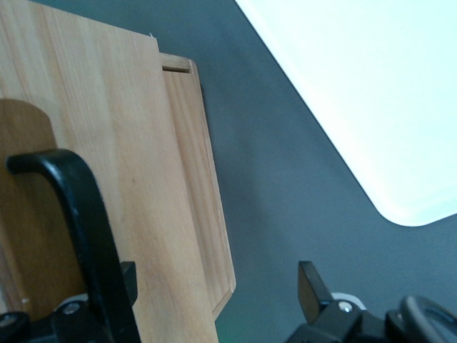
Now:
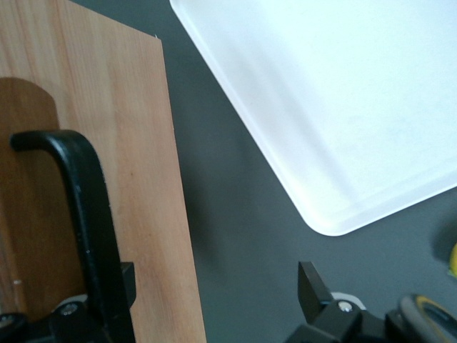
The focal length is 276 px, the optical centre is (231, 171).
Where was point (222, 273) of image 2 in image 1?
[277, 266]
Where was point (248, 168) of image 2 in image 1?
[310, 155]
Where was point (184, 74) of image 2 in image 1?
[235, 54]
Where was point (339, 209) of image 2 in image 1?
[419, 198]
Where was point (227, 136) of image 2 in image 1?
[285, 120]
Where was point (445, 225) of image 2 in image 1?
out of view
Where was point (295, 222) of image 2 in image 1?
[364, 212]
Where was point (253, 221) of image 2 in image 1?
[315, 212]
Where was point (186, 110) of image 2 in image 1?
[236, 93]
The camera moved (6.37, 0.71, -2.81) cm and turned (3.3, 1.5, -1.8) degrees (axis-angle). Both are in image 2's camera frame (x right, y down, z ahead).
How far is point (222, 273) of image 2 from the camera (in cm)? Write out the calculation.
Match in image 1: (277, 266)
Lens distortion: small
Without the rotation = (277, 266) rotated by (-3.3, -1.5, 1.8) degrees = (267, 285)
Disparity in x = 267 - 222 = 45 px
Pixels from centre = 267 - 231 = 36 px
Depth = (focal length * move right - pixels from centre * move ahead) / disparity = (276 * 6.37 - 36 * (-2.81)) / 45 = (1758.12 - (-101.16)) / 45 = 1859.28 / 45 = 41.3 cm
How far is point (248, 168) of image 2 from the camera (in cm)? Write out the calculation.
Match in image 1: (310, 155)
Lens distortion: small
Without the rotation = (310, 155) rotated by (-3.3, -1.5, 1.8) degrees = (302, 173)
Disparity in x = 302 - 248 = 54 px
Pixels from centre = 302 - 231 = 71 px
Depth = (focal length * move right - pixels from centre * move ahead) / disparity = (276 * 6.37 - 71 * (-2.81)) / 54 = (1758.12 - (-199.51)) / 54 = 1957.63 / 54 = 36.3 cm
